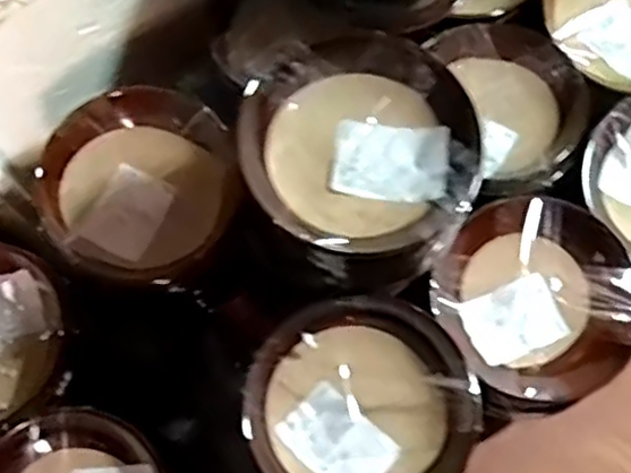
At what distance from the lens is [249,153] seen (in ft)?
1.438

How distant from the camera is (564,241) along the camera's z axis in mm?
534

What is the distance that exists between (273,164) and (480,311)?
18.5cm

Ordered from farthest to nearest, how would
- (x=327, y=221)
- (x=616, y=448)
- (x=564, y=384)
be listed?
(x=616, y=448) → (x=564, y=384) → (x=327, y=221)

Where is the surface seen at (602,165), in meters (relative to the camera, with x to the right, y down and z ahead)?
(0.210, -0.051, 0.563)

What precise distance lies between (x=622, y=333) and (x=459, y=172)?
0.177m

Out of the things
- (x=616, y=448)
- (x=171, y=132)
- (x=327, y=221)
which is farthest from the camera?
(x=616, y=448)

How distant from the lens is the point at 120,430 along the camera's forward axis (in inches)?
20.68

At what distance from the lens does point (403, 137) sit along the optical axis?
1.575 feet

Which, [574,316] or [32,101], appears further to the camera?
[32,101]

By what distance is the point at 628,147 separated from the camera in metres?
0.559

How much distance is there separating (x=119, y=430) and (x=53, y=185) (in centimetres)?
18.5

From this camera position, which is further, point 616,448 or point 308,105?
point 616,448

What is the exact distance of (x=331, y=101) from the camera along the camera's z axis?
49.3cm

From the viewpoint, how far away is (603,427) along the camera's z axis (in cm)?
71.0

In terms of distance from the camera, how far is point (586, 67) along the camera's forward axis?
617mm

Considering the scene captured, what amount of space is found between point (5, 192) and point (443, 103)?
0.360 m

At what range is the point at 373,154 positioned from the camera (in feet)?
1.568

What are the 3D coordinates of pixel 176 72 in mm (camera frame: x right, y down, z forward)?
(-119, -140, 676)

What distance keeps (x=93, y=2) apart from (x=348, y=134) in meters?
0.236

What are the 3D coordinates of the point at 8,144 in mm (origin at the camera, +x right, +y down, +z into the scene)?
(-240, -72, 618)

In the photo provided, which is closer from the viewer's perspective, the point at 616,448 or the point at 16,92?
the point at 16,92

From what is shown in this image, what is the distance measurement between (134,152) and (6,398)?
20.5cm
